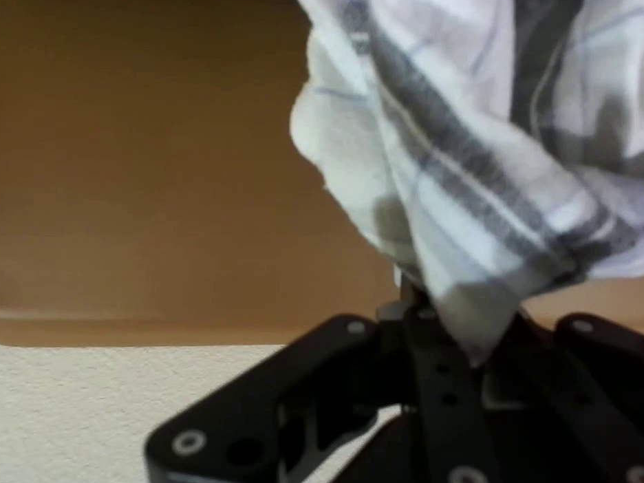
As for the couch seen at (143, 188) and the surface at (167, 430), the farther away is the couch seen at (143, 188).
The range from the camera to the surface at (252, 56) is 641 millimetres.
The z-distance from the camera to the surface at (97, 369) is 739 millimetres.
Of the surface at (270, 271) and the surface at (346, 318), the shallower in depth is the surface at (346, 318).
